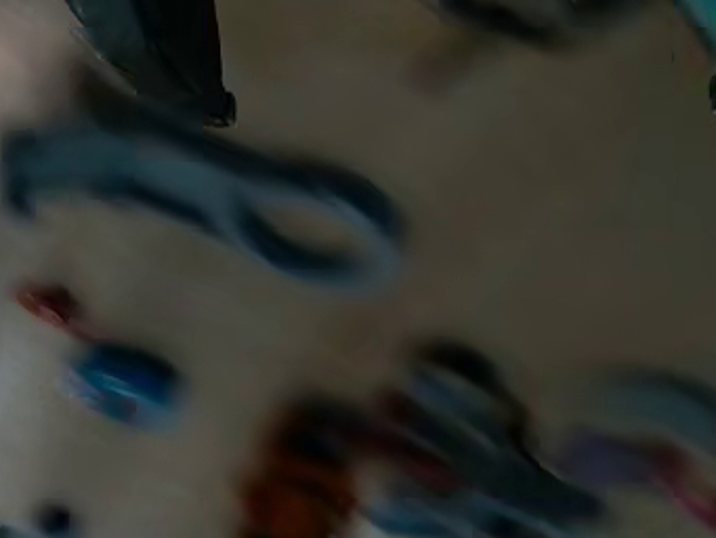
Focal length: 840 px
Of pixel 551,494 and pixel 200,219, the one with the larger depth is pixel 551,494.
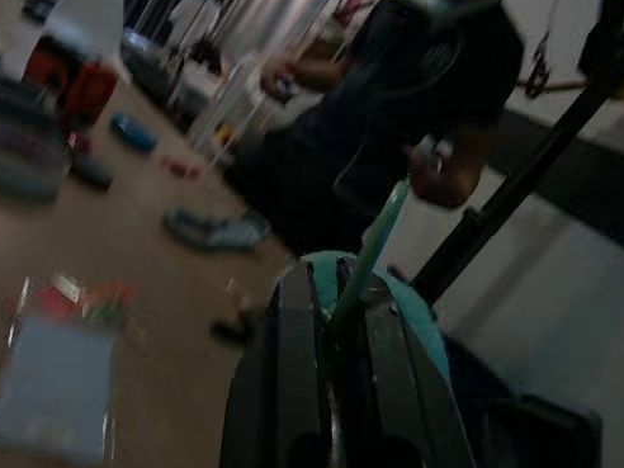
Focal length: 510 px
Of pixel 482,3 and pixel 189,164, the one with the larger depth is pixel 482,3.
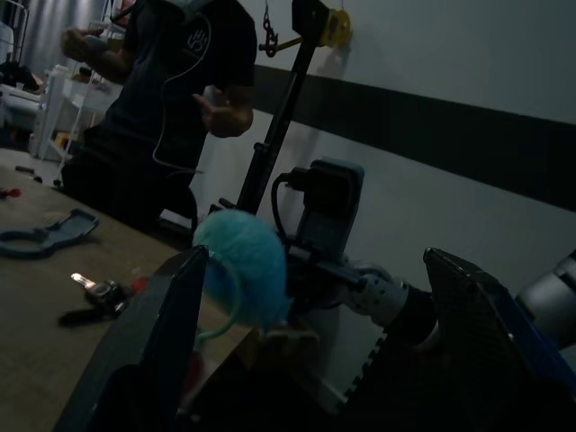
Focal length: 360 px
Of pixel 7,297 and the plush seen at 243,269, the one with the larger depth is pixel 7,297.
